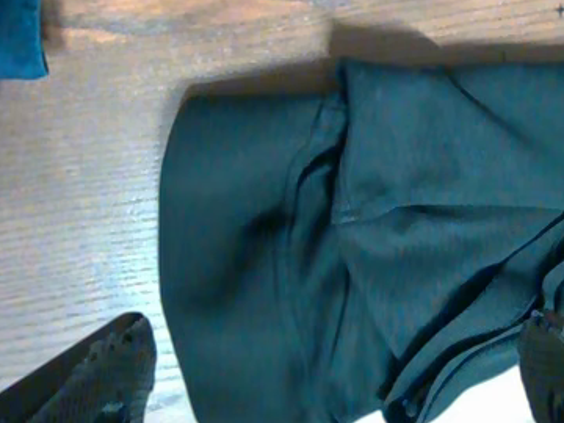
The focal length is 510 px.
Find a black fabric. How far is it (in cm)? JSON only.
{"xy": [403, 209], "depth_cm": 25.0}
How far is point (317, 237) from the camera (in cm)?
25.2
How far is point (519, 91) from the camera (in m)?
0.251
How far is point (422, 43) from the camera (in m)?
0.253
